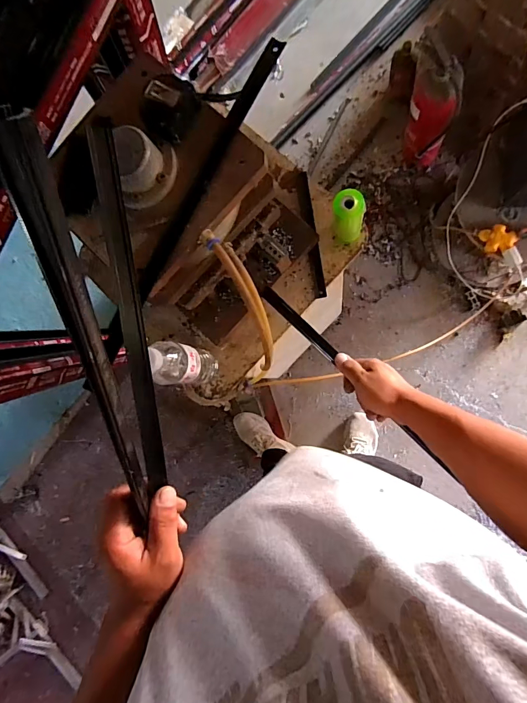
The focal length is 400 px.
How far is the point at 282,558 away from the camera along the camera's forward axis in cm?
30.5

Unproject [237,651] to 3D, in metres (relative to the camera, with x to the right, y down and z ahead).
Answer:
(-0.018, 0.206, 0.271)

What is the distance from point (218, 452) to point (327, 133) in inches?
52.87

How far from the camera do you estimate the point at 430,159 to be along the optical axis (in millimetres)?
1479

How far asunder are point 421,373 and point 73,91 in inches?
51.83

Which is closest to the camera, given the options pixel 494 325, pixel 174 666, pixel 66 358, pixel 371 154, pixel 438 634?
pixel 438 634

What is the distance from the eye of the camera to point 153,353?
0.492 metres

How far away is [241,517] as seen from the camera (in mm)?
398

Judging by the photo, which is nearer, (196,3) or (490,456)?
(490,456)

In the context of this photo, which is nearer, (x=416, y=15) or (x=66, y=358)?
(x=66, y=358)

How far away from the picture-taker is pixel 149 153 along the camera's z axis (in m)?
0.428

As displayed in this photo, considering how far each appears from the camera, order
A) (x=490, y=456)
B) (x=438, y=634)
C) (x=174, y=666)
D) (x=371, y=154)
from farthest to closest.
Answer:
1. (x=371, y=154)
2. (x=490, y=456)
3. (x=174, y=666)
4. (x=438, y=634)

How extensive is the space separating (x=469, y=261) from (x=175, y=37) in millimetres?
1497

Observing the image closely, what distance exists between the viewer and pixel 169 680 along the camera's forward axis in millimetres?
290

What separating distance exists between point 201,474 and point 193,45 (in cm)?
174.0

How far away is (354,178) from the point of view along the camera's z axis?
1550 mm

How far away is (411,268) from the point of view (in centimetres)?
147.6

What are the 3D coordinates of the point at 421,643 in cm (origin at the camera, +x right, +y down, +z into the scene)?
(8.0, 14.7, 20.0)

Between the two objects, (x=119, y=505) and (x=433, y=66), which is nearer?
(x=119, y=505)

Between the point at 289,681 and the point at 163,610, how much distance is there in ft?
0.644

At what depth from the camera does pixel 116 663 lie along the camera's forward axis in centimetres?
36.9

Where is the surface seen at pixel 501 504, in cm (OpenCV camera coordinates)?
(26.4, 16.9, 43.9)

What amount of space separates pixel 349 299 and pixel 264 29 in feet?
3.722
